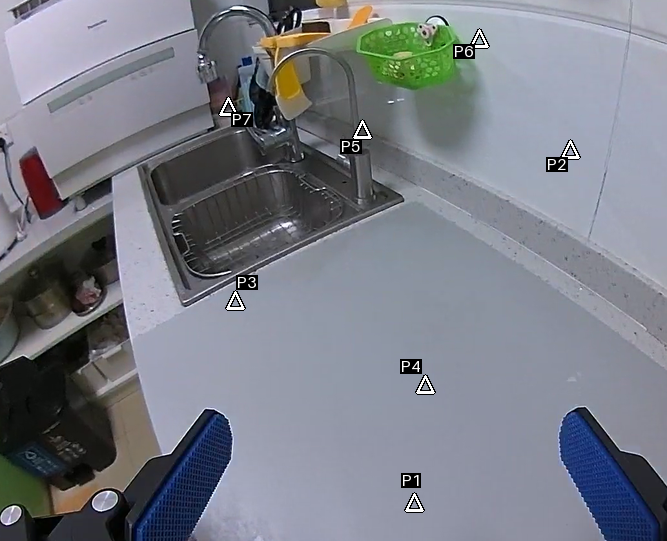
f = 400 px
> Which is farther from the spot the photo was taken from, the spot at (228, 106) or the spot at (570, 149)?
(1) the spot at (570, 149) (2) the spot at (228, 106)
2
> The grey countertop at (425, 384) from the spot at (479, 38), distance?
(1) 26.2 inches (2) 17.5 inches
2
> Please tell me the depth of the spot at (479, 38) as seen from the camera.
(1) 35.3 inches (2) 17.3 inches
2
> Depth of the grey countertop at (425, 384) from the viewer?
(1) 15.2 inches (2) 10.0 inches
1
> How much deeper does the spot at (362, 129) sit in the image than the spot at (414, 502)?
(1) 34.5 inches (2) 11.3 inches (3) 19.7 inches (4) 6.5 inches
3
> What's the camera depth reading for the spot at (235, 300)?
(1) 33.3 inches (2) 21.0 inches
2
